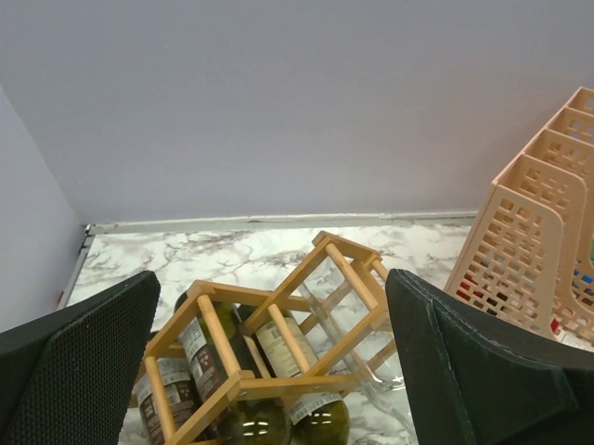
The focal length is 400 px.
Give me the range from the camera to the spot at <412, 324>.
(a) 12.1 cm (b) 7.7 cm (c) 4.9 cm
a
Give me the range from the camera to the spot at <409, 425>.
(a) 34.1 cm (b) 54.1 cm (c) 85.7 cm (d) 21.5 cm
b
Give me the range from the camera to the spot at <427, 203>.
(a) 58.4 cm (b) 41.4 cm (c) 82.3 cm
c
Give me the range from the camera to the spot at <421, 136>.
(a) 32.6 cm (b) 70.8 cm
b
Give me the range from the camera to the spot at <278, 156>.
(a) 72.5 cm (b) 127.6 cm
a
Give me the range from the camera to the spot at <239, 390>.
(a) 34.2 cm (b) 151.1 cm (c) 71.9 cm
a
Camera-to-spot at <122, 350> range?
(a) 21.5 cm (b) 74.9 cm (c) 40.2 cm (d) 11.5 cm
d
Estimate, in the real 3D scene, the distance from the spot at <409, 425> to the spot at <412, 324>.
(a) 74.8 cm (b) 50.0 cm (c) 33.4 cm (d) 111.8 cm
b
